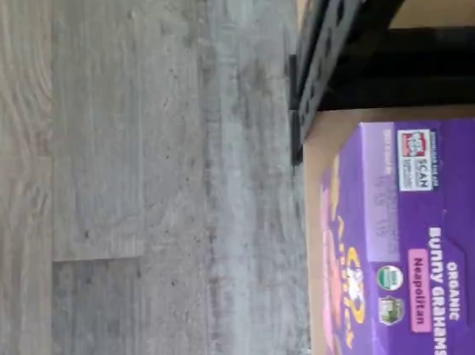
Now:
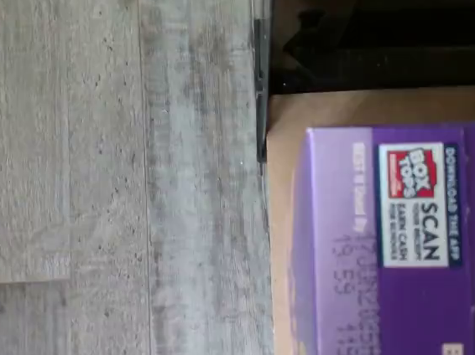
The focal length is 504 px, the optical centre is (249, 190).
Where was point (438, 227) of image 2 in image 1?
[427, 170]
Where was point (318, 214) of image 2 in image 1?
[366, 165]
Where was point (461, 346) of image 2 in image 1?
[439, 229]
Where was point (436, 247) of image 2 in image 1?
[426, 180]
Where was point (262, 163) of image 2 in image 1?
[294, 166]
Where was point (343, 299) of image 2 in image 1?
[379, 207]
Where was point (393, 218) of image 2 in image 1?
[404, 167]
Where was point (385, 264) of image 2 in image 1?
[401, 189]
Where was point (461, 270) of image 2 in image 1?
[438, 191]
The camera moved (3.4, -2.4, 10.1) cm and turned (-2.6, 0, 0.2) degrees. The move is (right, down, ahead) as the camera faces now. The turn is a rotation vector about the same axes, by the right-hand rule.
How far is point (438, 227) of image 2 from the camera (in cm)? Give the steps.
In image 1: (427, 170)
Lens distortion: small
With the camera's turn undone = (427, 170) rotated by (2.6, 0, -0.2) degrees = (427, 146)
Parallax in y = 146 - 227 = -81 px
Pixels from centre = 146 - 190 = -44 px
Depth = (focal length × move down - pixels from centre × move ahead) / parallax = (504 × (-2.4) - (-44) × 10.1) / (-81) = (-1209.6 - (-444.4)) / (-81) = -765.2 / (-81) = 9.4 cm
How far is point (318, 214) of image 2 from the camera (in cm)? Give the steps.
In image 1: (366, 165)
Lens distortion: small
With the camera's turn undone = (366, 165) rotated by (2.6, 0, -0.2) degrees = (366, 142)
Parallax in y = 142 - 214 = -72 px
Pixels from centre = 142 - 190 = -48 px
Depth = (focal length × move down - pixels from centre × move ahead) / parallax = (504 × (-2.4) - (-48) × 10.1) / (-72) = (-1209.6 - (-484.8)) / (-72) = -724.8 / (-72) = 10.1 cm
